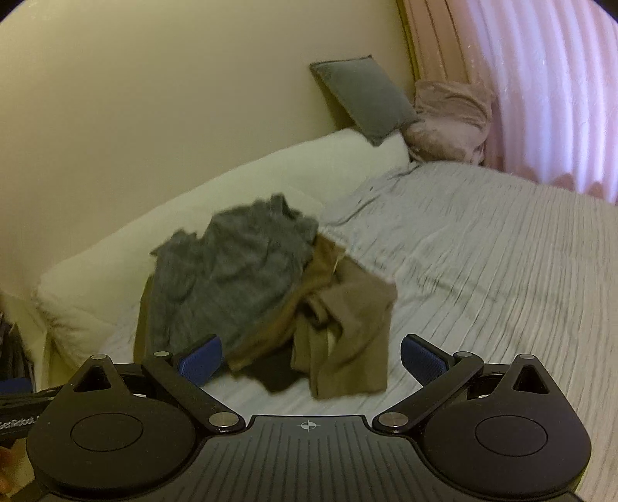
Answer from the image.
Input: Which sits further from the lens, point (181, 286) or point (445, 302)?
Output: Point (445, 302).
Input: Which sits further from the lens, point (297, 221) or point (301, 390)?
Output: Point (297, 221).
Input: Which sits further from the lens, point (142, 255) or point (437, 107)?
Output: Point (437, 107).
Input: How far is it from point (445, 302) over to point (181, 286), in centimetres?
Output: Roughly 45.3 cm.
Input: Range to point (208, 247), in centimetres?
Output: Roughly 41.3 cm.
